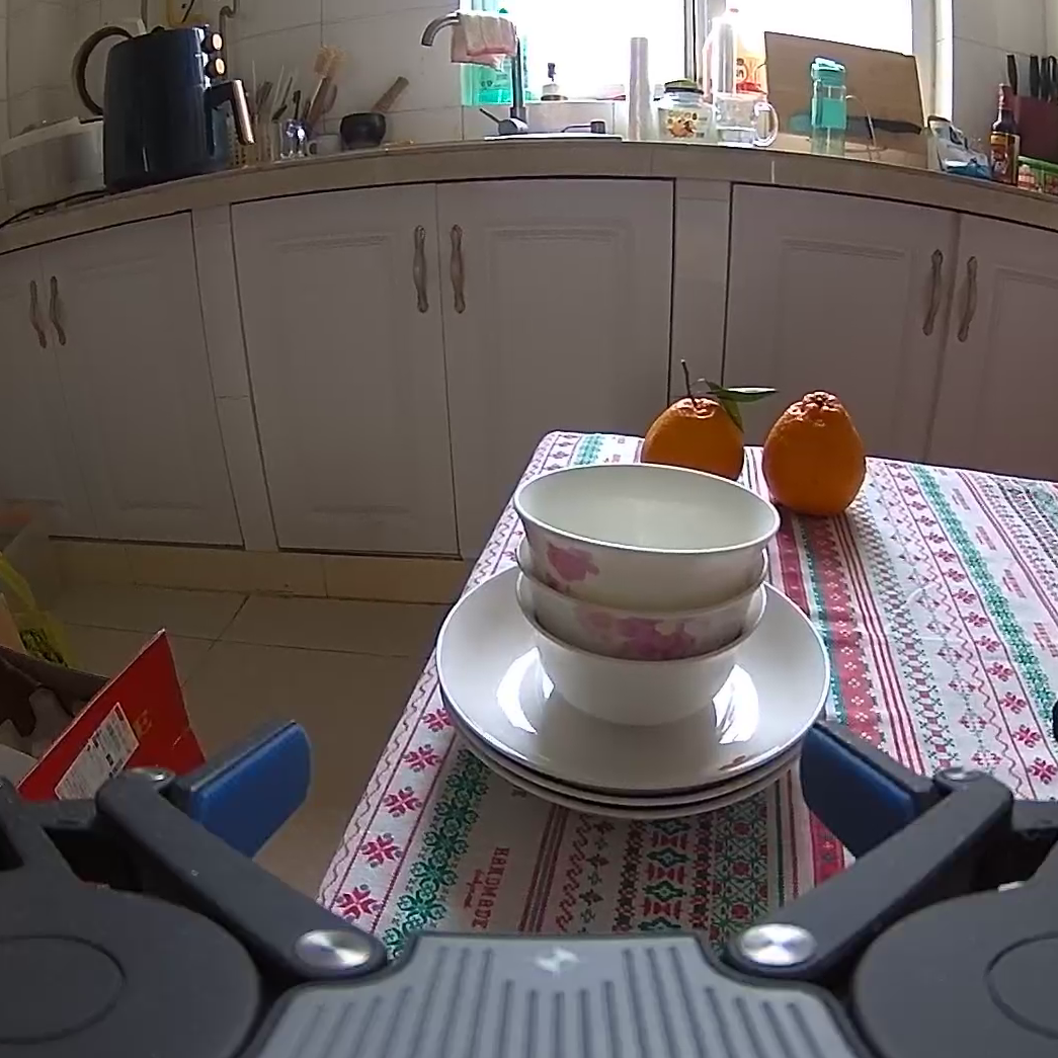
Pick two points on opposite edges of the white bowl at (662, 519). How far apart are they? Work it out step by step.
True span ≈ 9.2 cm
Edge pixels: (525, 530), (764, 544)
Span in the image = √((764 - 525)² + (544 - 530)²) = 239 px
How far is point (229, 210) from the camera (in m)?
1.110
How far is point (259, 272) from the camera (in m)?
1.165
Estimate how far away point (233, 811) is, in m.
0.110
